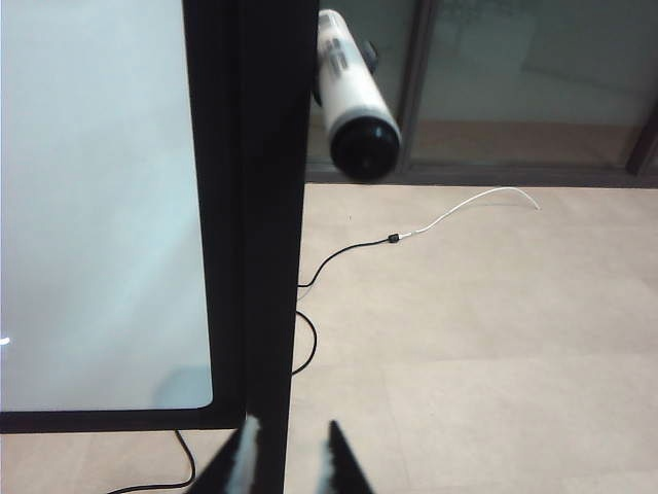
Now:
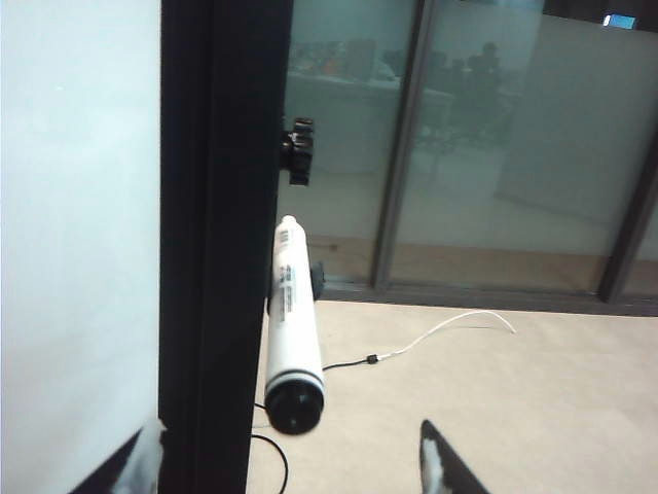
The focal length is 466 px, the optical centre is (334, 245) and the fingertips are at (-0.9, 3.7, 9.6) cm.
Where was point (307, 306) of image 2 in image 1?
[362, 69]
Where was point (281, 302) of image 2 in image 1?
[332, 66]
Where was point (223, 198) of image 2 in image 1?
out of view
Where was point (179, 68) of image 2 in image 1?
out of view
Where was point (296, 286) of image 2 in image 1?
[347, 53]
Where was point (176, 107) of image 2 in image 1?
out of view
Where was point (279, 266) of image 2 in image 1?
[324, 40]
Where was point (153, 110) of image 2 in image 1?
out of view
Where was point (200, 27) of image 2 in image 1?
out of view
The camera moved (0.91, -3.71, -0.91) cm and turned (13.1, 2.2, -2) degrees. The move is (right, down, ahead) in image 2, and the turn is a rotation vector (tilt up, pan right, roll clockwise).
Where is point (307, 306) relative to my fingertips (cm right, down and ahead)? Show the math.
Match in image 1: (362, 69)
Lens distortion: small
With the camera's turn undone = (362, 69) rotated by (-13.1, -2.2, 2) degrees = (347, 184)
Parallax in y = 184 − 306 = -122 px
Pixels from centre = 184 − 245 = -61 px
Depth = (focal length × move down − pixels from centre × move ahead) ÷ parallax = (466 × (-3.71) − (-61) × (-0.91)) ÷ (-122) = (-1728.86 − 55.51) ÷ (-122) = -1784.37 ÷ (-122) = 14.6 cm
Right of the camera = (x − centre x) × depth ÷ focal length = (307 − 334) × 14.6 ÷ 466 = -0.8 cm
Down from the camera = (y − centre y) × depth ÷ focal length = (306 − 245) × 14.6 ÷ 466 = 1.9 cm
Offset = (right, down, depth) − fingertips = (-0.8, 1.9, 14.6) − (-0.9, 3.7, 9.6) = (0.1, -1.8, 5.0) cm
Would the fingertips close on that exact spot? no
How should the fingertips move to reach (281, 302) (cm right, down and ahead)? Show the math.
Match in image 1: (332, 66)
Lens distortion: small
With the camera's turn undone = (332, 66) rotated by (-13.1, -2.2, 2) degrees = (319, 180)
Parallax in y = 180 − 302 = -122 px
Pixels from centre = 180 − 245 = -65 px
Depth = (focal length × move down − pixels from centre × move ahead) ÷ parallax = (466 × (-3.71) − (-65) × (-0.91)) ÷ (-122) = (-1728.86 − 59.15) ÷ (-122) = -1788.01 ÷ (-122) = 14.7 cm
Right of the camera = (x − centre x) × depth ÷ focal length = (281 − 334) × 14.7 ÷ 466 = -1.7 cm
Down from the camera = (y − centre y) × depth ÷ focal length = (302 − 245) × 14.7 ÷ 466 = 1.8 cm
Offset = (right, down, depth) − fingertips = (-1.7, 1.8, 14.7) − (-0.9, 3.7, 9.6) = (-0.8, -1.9, 5.1) cm
Would the fingertips close on that exact spot? no
